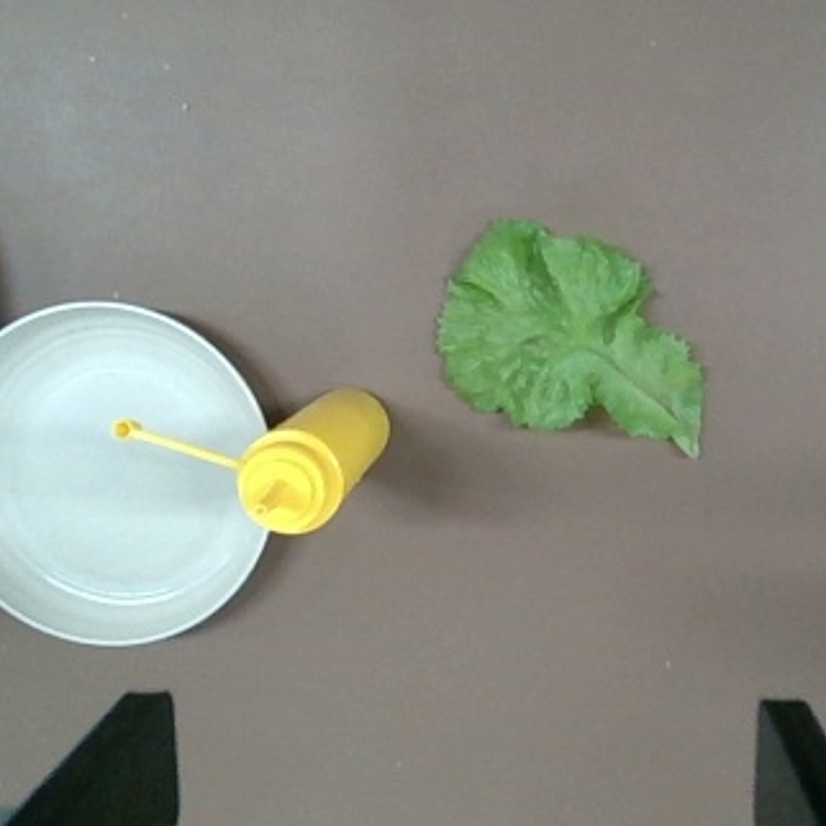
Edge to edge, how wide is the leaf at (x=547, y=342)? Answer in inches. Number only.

5.5

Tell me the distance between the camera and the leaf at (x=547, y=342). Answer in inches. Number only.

21.9

